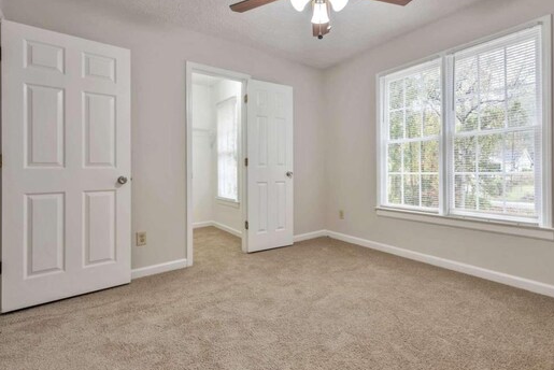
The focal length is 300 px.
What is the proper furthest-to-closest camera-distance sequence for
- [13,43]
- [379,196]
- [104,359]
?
[379,196] → [13,43] → [104,359]

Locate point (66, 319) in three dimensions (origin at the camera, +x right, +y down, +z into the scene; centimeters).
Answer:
(-138, 88, 218)

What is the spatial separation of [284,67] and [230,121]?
4.49 ft

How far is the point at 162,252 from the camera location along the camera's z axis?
10.1 ft

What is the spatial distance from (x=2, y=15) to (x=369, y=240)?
3.94m

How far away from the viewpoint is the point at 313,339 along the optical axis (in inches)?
71.3

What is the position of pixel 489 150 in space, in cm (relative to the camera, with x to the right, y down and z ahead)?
(188, -31, 250)

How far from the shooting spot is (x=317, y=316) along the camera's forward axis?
2.08 metres

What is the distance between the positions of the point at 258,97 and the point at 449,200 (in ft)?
7.84

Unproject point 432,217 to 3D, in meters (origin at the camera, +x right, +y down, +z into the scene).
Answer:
(1.58, 0.33, 2.95)

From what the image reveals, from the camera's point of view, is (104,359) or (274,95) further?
(274,95)

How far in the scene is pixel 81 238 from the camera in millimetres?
2546

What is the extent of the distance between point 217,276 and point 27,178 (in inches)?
64.6

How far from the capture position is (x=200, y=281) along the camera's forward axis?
9.21ft

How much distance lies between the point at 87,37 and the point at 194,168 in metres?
2.82

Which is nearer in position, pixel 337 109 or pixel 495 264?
pixel 495 264

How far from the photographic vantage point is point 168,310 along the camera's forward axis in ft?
7.43

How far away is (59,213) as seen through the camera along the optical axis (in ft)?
8.05

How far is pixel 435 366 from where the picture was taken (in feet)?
4.98

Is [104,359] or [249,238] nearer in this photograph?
[104,359]

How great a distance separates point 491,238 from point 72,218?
3.45 meters

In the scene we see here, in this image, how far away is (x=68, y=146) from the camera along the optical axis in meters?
2.46

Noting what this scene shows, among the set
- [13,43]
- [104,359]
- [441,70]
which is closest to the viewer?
[104,359]
